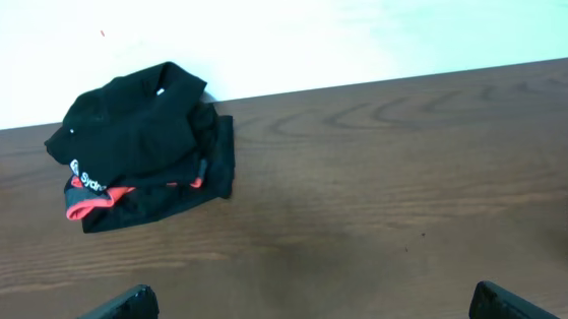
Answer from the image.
Which way, and how far, should the hand shift sideways to be centered on the black fabric seen at (125, 133), in cm? No need to be exact. Positive means right.
-24

Estimate the distance between the camera and the black fabric seen at (125, 133). Answer in cm. No need to be exact.
44

